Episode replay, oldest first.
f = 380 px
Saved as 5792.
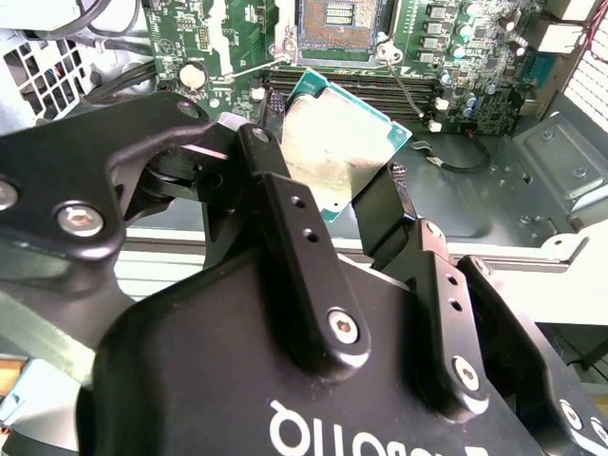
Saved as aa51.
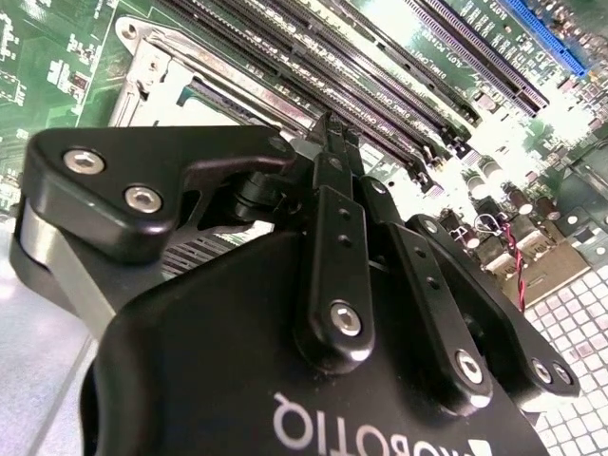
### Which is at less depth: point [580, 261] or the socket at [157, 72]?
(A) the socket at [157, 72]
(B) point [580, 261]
(A)

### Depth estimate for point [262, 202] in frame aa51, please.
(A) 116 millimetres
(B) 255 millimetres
(A)

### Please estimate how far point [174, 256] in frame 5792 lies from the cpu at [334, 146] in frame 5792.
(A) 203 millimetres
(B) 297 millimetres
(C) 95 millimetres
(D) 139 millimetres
(D)

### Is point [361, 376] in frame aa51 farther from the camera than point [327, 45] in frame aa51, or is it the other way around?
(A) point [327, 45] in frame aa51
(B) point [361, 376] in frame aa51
(A)

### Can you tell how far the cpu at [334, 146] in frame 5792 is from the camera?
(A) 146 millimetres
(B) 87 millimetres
(A)

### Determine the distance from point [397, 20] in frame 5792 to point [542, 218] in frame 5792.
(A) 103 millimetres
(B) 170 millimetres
(B)

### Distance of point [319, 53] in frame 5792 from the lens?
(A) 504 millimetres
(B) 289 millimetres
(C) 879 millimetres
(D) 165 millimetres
(B)

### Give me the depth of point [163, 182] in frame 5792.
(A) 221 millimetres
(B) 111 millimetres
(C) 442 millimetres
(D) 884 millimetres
(B)

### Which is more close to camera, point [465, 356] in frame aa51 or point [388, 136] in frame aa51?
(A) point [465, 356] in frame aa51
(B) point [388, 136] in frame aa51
(A)

